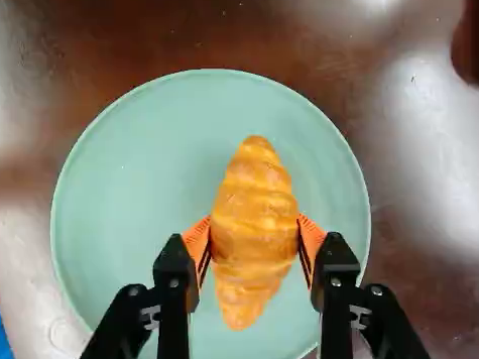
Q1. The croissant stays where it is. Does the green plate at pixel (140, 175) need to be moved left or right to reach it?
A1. right

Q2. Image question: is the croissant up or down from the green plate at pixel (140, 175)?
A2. down

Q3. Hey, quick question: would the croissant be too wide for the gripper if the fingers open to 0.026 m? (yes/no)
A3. yes

